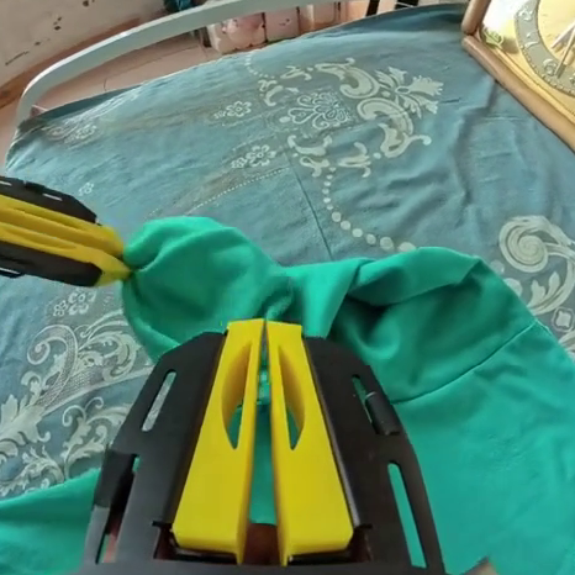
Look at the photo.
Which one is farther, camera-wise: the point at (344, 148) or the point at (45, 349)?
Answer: The point at (344, 148)
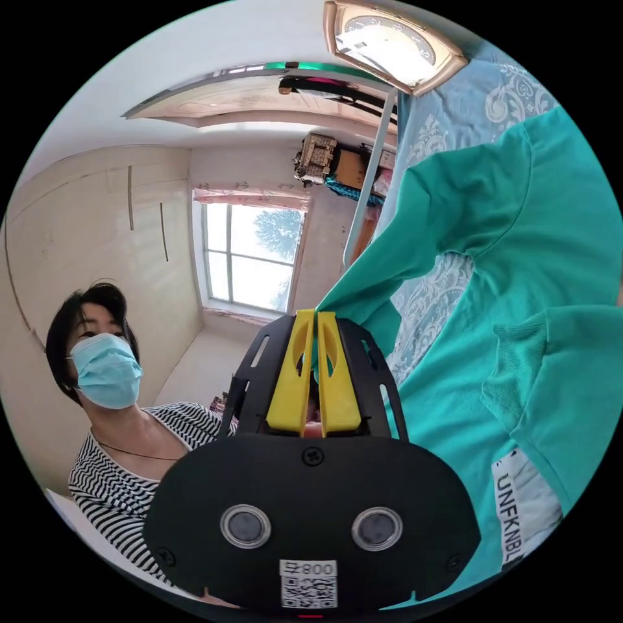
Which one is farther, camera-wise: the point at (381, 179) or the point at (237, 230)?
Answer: The point at (237, 230)
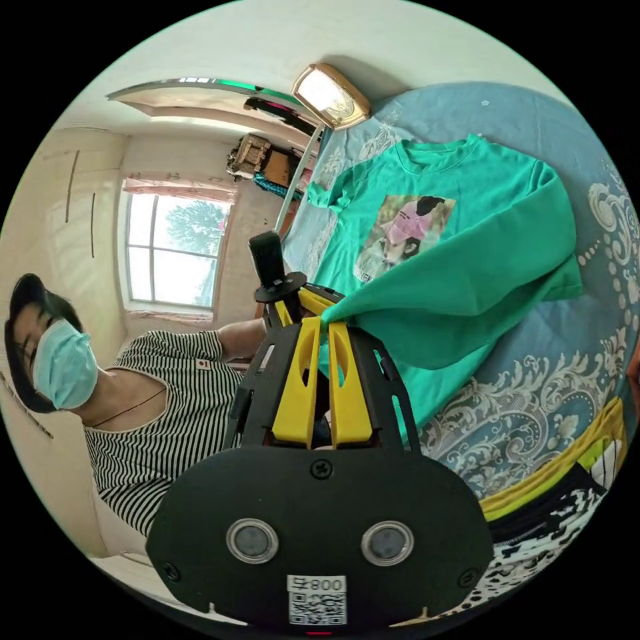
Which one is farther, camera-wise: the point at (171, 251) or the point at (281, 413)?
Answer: The point at (171, 251)
